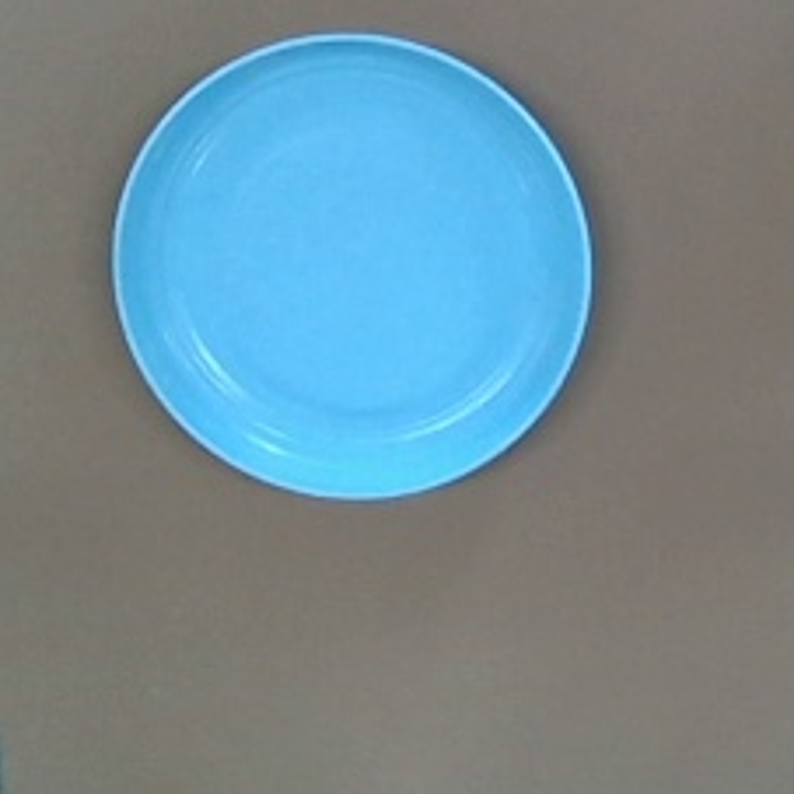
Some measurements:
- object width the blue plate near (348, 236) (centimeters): 20.1
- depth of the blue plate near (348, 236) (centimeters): 57.9
